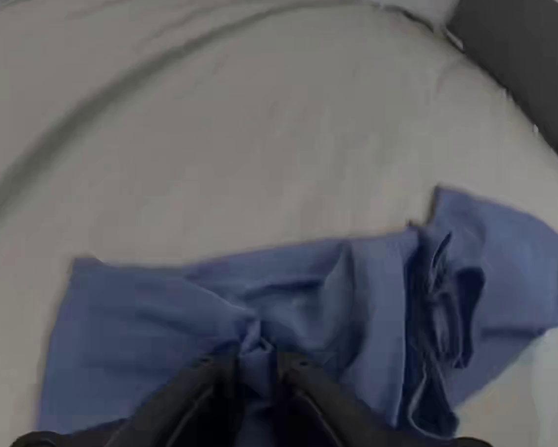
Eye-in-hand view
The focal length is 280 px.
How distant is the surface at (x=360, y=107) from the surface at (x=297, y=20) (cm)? Approximately 28.9 centimeters.
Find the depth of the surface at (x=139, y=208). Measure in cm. 16.2 centimeters from the camera.
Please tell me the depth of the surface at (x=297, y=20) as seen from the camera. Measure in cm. Approximately 43.2 centimeters.
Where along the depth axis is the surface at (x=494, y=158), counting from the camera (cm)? Depth: 33.8 centimeters.
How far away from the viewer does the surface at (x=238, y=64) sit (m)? 0.283 meters, roughly.
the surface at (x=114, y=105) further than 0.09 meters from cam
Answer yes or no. Yes.
